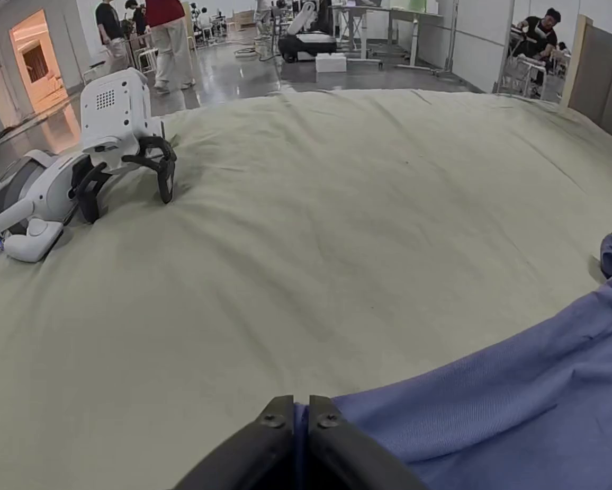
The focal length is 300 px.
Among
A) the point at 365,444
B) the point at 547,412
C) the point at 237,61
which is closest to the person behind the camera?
the point at 365,444

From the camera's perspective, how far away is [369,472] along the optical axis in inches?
2.33

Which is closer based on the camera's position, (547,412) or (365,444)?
(365,444)

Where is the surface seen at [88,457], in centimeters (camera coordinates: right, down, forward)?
(-16.2, 15.4, 14.4)

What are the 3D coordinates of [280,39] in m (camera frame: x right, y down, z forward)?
(-0.295, -2.529, 3.142)

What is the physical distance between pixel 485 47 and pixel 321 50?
1836 millimetres

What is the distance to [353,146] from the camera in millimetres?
452

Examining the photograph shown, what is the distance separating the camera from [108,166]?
0.355 m

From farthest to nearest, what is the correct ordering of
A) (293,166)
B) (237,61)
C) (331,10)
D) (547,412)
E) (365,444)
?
(237,61) → (331,10) → (293,166) → (547,412) → (365,444)

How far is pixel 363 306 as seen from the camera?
23.8 cm

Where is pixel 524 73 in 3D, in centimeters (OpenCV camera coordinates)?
(249.9, -202.4, 249.8)

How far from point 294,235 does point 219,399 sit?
0.175 meters

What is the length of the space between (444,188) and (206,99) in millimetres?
2697

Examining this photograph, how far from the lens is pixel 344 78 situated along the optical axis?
2.660 meters

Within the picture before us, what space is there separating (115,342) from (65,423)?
0.087 meters

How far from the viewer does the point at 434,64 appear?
3.053m

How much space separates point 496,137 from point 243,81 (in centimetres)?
295.0

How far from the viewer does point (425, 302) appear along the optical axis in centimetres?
23.8

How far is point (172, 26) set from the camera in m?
2.281

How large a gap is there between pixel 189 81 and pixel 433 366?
3.588 metres

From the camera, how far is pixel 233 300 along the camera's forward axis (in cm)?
24.9

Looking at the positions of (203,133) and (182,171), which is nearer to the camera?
(182,171)

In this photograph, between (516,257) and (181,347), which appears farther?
(516,257)
